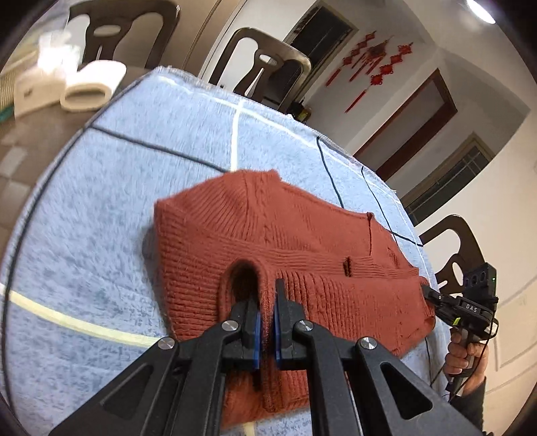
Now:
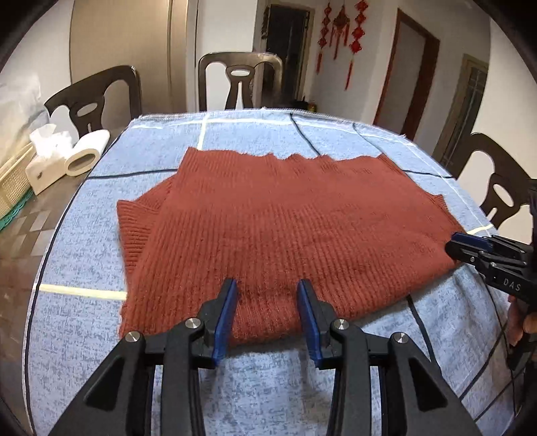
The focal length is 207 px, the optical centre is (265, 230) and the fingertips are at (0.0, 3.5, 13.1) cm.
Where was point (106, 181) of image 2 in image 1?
[118, 144]
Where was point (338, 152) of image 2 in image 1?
[352, 198]
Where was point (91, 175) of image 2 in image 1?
[98, 125]
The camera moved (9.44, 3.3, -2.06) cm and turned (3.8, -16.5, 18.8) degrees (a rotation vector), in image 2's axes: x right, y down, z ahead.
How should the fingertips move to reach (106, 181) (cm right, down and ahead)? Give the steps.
Same point in image 1: (118, 144)
Lens distortion: too large to triangulate
Estimated depth ≈ 19.4 cm
Right of the camera ≈ -19.6 cm
Down from the camera ≈ -6.0 cm
From the fingertips = (right, down, depth) - fingertips = (-19.6, -6.0, 19.4) - (0.0, 3.5, 13.1) = (-19.6, -9.5, 6.3) cm
Between the fingers? no
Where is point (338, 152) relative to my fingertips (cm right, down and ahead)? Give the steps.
Same point in image 1: (352, 198)
Lens distortion: small
With the camera's turn undone = (352, 198) rotated by (-3.8, 16.5, -18.8) degrees = (415, 166)
Shift in x = 415 - 338 = 77 px
Pixels from centre = 415 - 265 = 150 px
Depth = (focal length * move right - pixels from centre * move ahead) / shift = (207 * 9.44 - 150 * (-2.06)) / 77 = (1954.08 - (-309)) / 77 = 2263.08 / 77 = 29.4 cm
Right of the camera ≈ 11.4 cm
Down from the camera ≈ -12.3 cm
From the fingertips = (right, down, depth) - fingertips = (11.4, -12.3, 29.4) - (0.0, 3.5, 13.1) = (11.4, -15.8, 16.3) cm
Between the fingers? no
